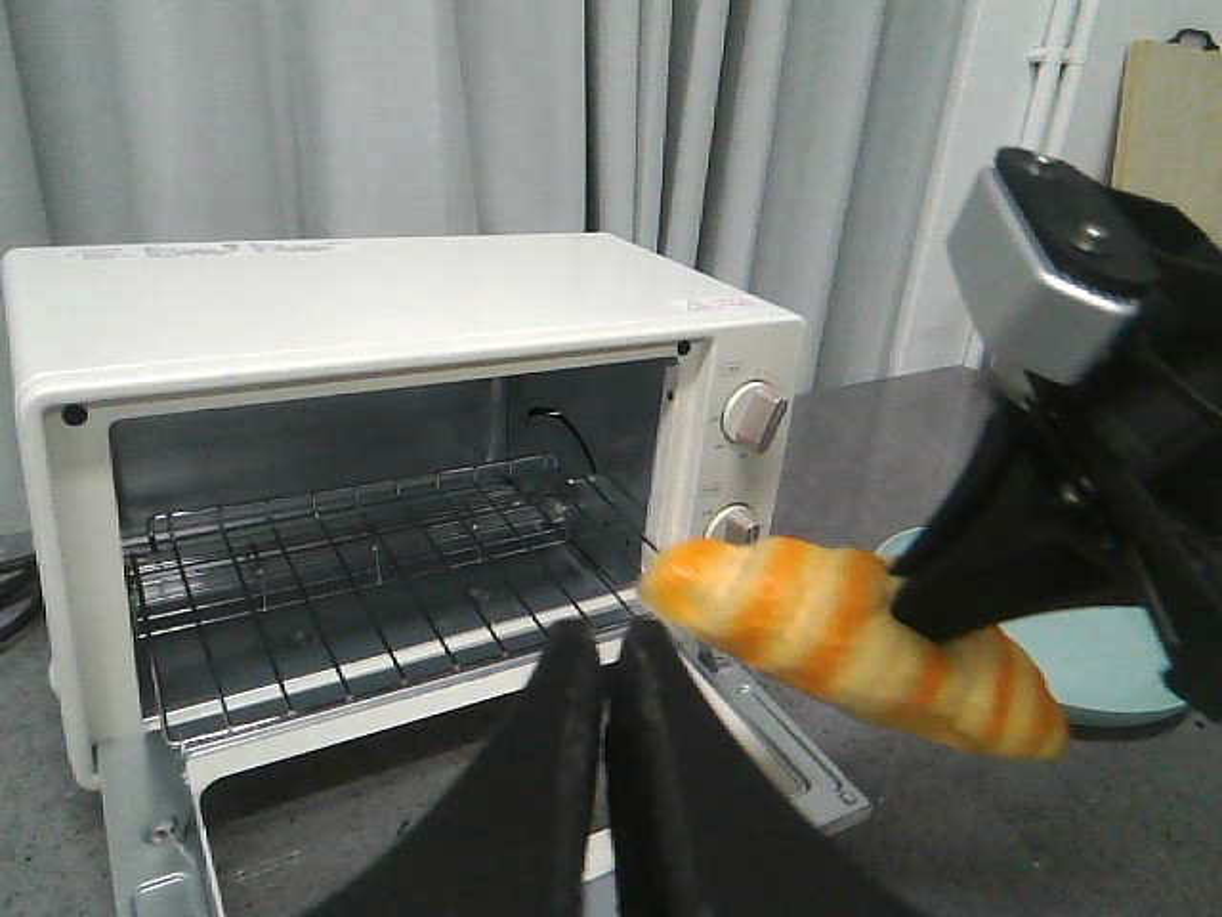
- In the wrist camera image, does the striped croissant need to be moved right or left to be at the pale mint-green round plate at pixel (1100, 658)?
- right
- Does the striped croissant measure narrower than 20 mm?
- no
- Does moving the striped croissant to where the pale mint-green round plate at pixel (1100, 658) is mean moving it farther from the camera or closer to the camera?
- farther
